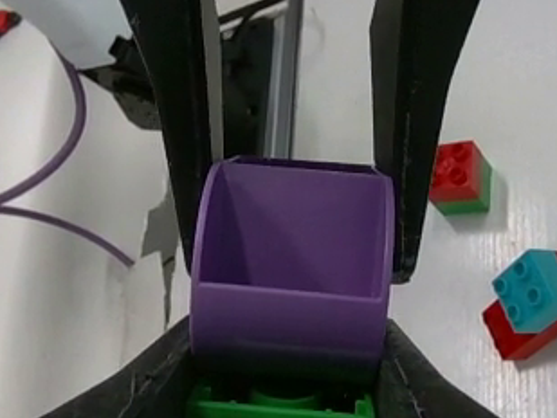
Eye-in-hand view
the surface at (100, 24) depth: 44.8 centimetres.
less depth (the surface at (493, 161) vs the surface at (363, 38)): The surface at (493, 161).
viewer distance to the surface at (419, 105): 12.3 centimetres.
the surface at (536, 49) z-depth: 47.2 centimetres.
the surface at (4, 15) depth value: 87.3 centimetres.
spatial distance the surface at (141, 69) to the surface at (419, 105): 36.7 centimetres.
measured depth of the surface at (141, 69): 46.5 centimetres.
3D dist the surface at (493, 161) to the surface at (100, 24): 26.3 centimetres.
